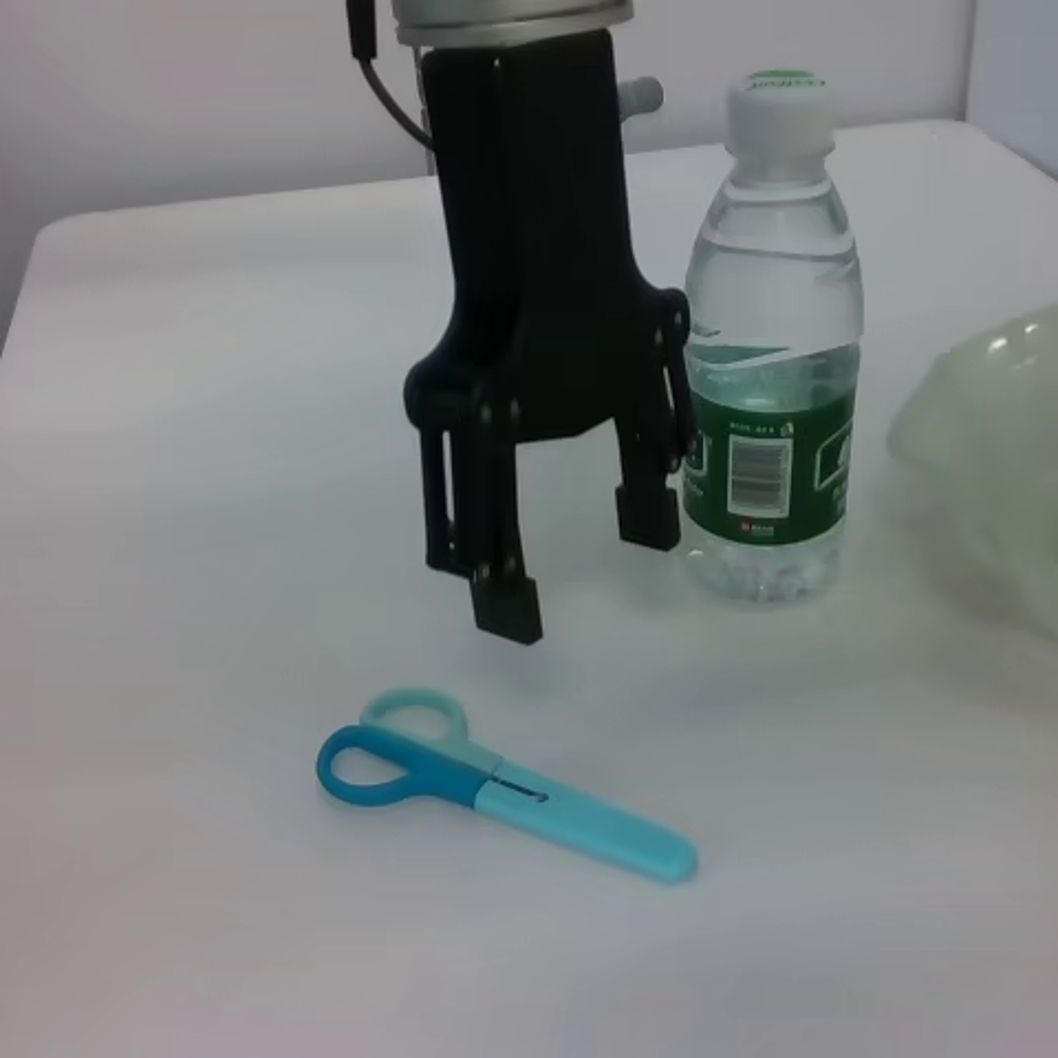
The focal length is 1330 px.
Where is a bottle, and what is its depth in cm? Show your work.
Location: (772, 355)
Endpoints: (771, 598), (775, 71)
Apparent size = √((775 − 771)² + (598 − 71)²) = 527 px
Actual size ≈ 17.8 cm
Depth = focal length × actual size ÷ apparent size = 1330 × 17.8 ÷ 527 = 44.9 cm
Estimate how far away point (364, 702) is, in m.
0.447
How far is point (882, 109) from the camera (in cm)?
90.3
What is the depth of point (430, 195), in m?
0.821
